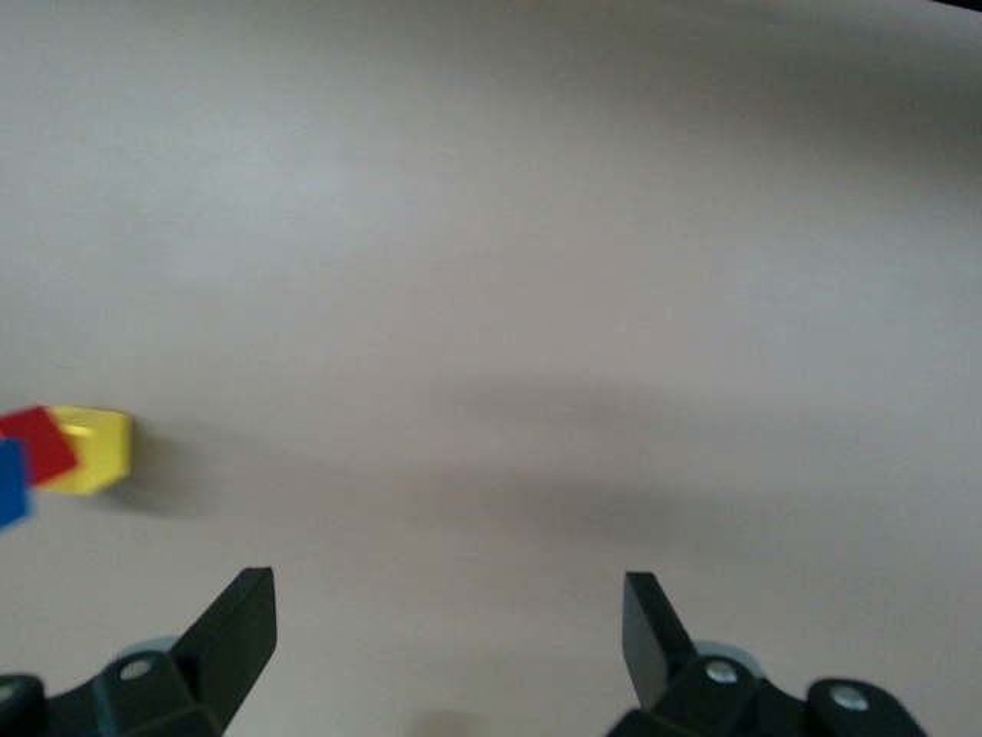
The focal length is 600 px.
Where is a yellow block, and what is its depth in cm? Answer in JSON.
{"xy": [97, 433], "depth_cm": 42.1}
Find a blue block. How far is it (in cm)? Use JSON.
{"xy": [16, 502], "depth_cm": 35.3}
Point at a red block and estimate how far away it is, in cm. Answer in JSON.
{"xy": [49, 453], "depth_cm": 38.3}
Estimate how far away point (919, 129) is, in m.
0.446
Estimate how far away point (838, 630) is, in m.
0.501
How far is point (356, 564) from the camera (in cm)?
47.9
